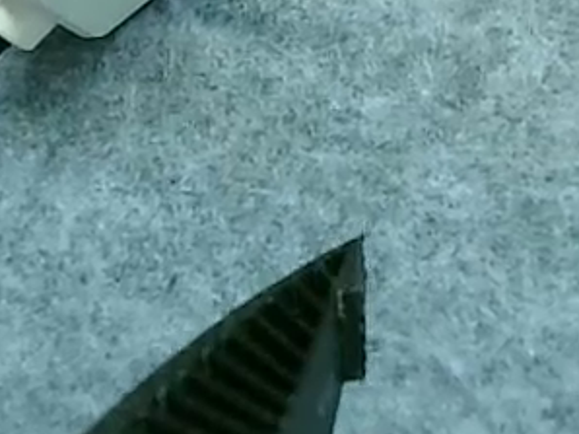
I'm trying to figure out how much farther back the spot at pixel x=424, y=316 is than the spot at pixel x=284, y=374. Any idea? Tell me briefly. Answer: 0.036 meters, approximately.
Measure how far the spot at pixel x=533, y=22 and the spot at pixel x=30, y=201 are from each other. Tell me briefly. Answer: It's about 0.092 meters.
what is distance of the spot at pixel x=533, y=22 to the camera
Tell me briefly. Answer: Maybe 0.144 meters.
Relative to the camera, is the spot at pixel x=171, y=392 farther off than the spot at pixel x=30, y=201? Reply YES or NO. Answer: NO.
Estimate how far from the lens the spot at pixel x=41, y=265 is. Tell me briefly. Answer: I'd say 0.158 meters.
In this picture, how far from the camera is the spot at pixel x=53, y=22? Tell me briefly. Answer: I'd say 0.151 meters.
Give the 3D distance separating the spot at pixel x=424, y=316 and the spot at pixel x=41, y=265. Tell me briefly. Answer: That's roughly 0.066 meters.
